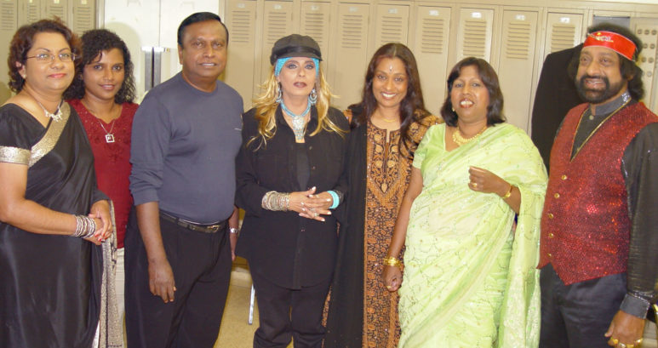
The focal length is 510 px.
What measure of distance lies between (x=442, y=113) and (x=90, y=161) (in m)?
1.43

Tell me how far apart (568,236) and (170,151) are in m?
1.56

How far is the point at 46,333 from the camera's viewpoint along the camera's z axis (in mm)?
1757

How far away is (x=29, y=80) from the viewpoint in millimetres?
1719

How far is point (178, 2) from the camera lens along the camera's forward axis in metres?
4.46

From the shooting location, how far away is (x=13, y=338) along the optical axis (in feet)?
5.62

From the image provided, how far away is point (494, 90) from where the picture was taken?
6.73 feet

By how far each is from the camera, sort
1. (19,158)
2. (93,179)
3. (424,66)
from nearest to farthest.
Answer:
(19,158) < (93,179) < (424,66)

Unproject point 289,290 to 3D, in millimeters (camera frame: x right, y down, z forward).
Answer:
(-174, 517, 2252)

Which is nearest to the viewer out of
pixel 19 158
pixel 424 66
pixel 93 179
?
pixel 19 158

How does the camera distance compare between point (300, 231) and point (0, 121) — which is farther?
point (300, 231)

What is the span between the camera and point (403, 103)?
2.41m

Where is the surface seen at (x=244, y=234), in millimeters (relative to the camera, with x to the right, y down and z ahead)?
(-380, 272, 2287)

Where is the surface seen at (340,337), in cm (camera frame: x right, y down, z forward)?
(5, 77, 240)

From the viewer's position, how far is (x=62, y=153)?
5.72 feet

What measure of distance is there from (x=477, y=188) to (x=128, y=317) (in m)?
1.53

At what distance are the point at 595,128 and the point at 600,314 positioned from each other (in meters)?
0.66

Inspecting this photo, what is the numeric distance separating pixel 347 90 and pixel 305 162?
2052mm

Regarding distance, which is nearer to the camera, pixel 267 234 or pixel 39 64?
pixel 39 64

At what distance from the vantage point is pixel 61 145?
174 centimetres

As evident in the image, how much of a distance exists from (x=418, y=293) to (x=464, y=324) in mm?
217

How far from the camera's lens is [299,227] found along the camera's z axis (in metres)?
2.19

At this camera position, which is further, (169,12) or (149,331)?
(169,12)
